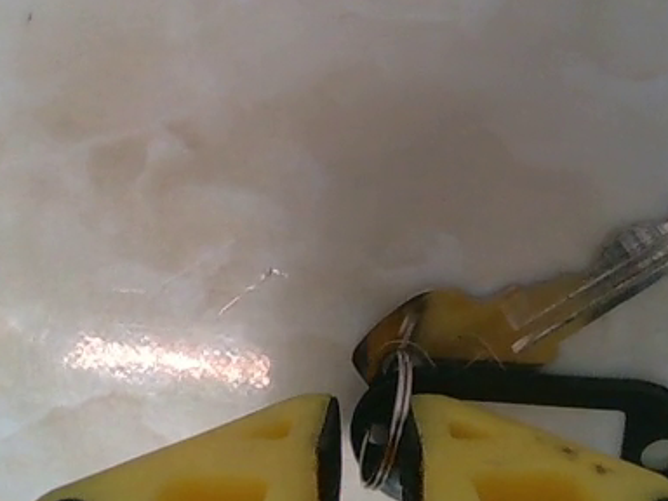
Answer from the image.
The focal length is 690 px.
In image terms, is the needed movement of the yellow-headed key seen at (594, 282) to the left or to the right to align it with the gripper? left
From the camera's perspective, does the black tag seen at (576, 397) sit right or left of the hand? right
vertically in the picture, does the black tag seen at (576, 397) go down or up to reach the yellow-headed key seen at (594, 282)? up
